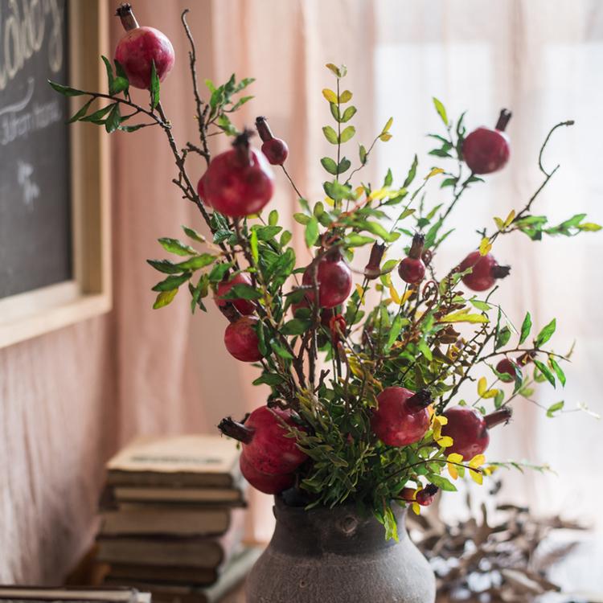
Query: Quick check: width of the pomegranate fruit @ (266, 440)? Reply in plain English.
Result: The width across the pomegranate fruit @ (266, 440) works out to 0.07 m.
Query: What's the minimum gripper opening that fits around the red pomegranate @ (239, 180)? Reply in plain English.
Result: For the red pomegranate @ (239, 180), the width is 0.07 m.
Query: I'm curious how long the green leaf @ (154, 86) is. Reply in plain English.
Result: The length of the green leaf @ (154, 86) is about 0.04 m.
